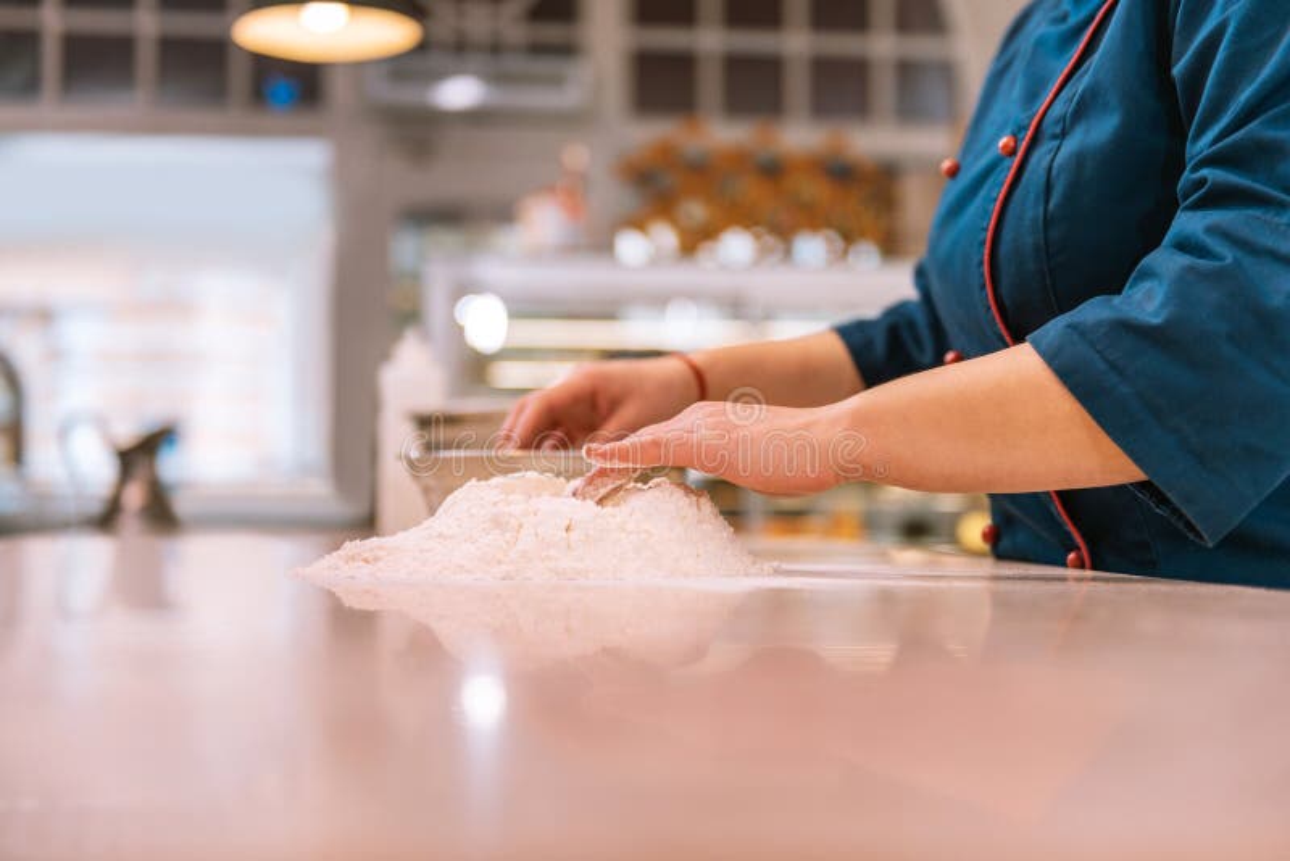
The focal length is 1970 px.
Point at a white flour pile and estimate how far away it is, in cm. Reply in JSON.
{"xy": [553, 537], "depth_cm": 129.5}
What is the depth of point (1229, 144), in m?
1.323
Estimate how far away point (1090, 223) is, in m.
1.514
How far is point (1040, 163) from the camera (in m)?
1.546
